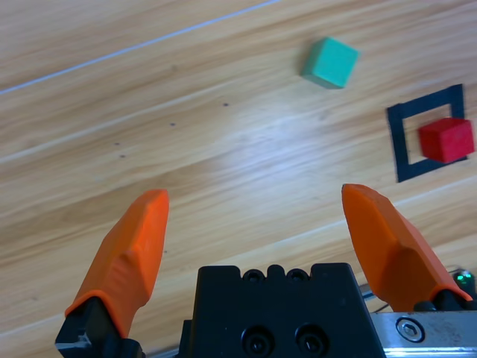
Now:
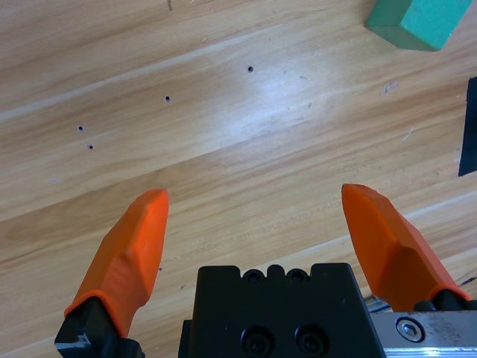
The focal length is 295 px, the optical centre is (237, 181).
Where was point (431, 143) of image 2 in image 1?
[368, 155]
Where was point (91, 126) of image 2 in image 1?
[123, 142]
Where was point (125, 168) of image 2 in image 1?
[144, 171]
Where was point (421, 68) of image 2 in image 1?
[347, 102]
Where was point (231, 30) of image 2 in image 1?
[213, 81]
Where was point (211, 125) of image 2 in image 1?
[202, 142]
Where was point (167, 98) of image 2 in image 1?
[173, 124]
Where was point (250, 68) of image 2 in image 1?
[226, 104]
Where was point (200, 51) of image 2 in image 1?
[193, 94]
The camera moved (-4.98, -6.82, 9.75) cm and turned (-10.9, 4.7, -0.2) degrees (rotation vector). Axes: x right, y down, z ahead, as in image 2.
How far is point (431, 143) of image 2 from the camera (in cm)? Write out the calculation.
Match in image 1: (368, 155)
Lens distortion: small
With the camera's turn undone = (368, 155) rotated by (10.9, -4.7, 0.2) degrees = (344, 99)
Shift in x = 344 − 431 = -87 px
Pixels from centre = 344 − 237 = 107 px
Depth = (focal length × move right − pixels from centre × move ahead) / shift = (295 × (-4.98) − 107 × 9.75) / (-87) = (-1469.1 − 1043.25) / (-87) = -2512.35 / (-87) = 28.9 cm
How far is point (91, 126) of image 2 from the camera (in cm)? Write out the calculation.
Match in image 1: (123, 142)
Lens distortion: small
With the camera's turn undone = (123, 142) rotated by (10.9, -4.7, 0.2) degrees = (88, 80)
Shift in y = 80 − 126 = -46 px
Pixels from centre = 80 − 181 = -101 px
Depth = (focal length × move down − pixels from centre × move ahead) / shift = (295 × (-6.82) − (-101) × 9.75) / (-46) = (-2011.9 − (-984.75)) / (-46) = -1027.15 / (-46) = 22.3 cm
